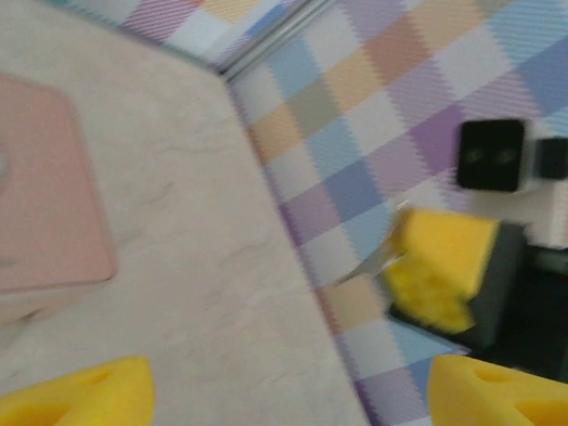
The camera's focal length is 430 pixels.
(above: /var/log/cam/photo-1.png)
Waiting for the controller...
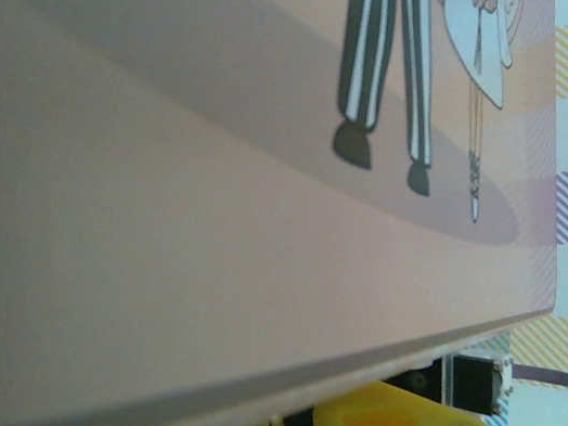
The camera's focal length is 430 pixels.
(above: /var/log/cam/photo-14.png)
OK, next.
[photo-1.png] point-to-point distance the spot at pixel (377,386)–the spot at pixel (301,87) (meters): 0.56
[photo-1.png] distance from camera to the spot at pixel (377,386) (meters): 0.74
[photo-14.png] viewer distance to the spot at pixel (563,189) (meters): 0.51
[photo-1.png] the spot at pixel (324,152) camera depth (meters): 0.79
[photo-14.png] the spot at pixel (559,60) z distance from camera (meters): 0.51
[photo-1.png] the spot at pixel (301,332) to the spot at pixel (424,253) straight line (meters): 0.51
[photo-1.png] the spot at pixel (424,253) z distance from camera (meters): 0.17
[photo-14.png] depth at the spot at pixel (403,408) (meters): 0.07
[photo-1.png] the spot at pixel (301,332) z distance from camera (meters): 0.65
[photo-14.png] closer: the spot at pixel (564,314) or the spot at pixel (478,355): spot at pixel (478,355)
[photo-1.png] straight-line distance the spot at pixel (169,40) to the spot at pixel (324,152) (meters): 0.33
